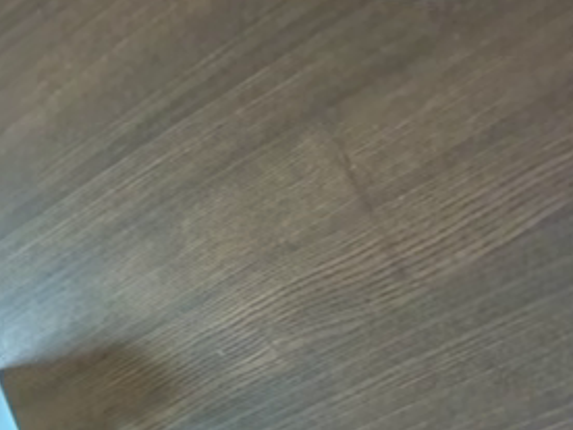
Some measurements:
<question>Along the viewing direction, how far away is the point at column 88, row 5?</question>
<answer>~42.1 centimetres.</answer>
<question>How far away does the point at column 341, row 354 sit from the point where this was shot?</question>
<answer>~34.0 centimetres.</answer>
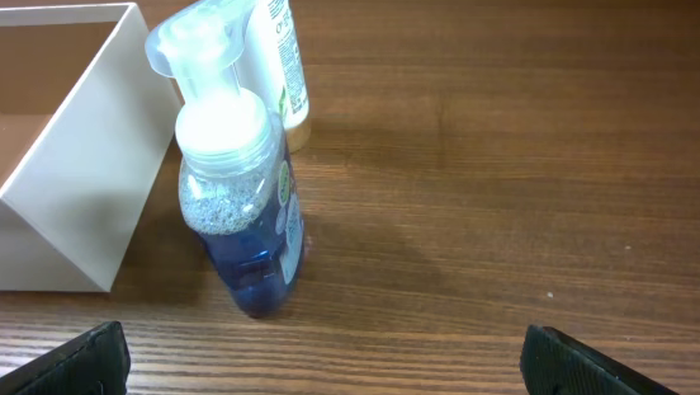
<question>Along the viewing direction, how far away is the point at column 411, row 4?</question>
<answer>~48.3 centimetres.</answer>
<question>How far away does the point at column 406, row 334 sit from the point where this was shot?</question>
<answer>~24.3 centimetres.</answer>
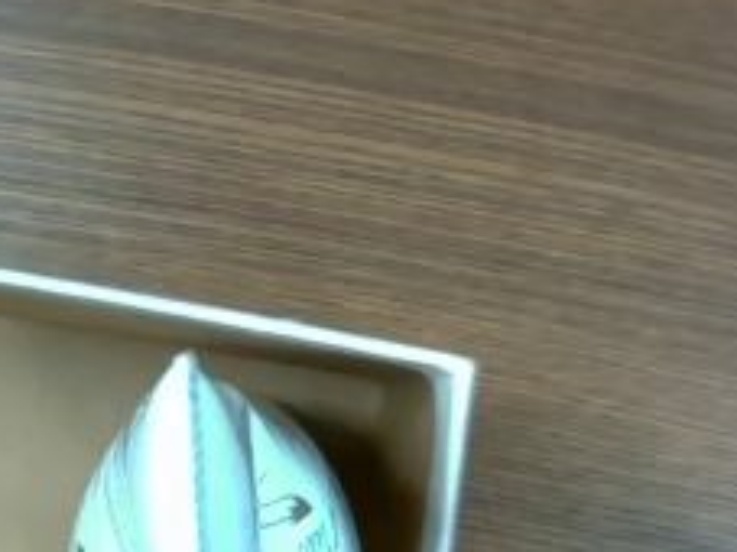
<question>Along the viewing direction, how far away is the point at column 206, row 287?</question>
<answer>~27.0 centimetres.</answer>
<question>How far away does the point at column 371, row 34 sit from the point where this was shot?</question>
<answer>~28.2 centimetres.</answer>
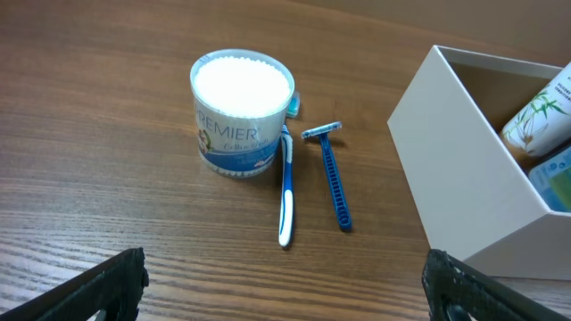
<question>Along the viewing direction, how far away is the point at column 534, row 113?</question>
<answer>~29.3 centimetres.</answer>
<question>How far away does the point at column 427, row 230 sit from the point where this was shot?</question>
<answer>~25.6 centimetres.</answer>
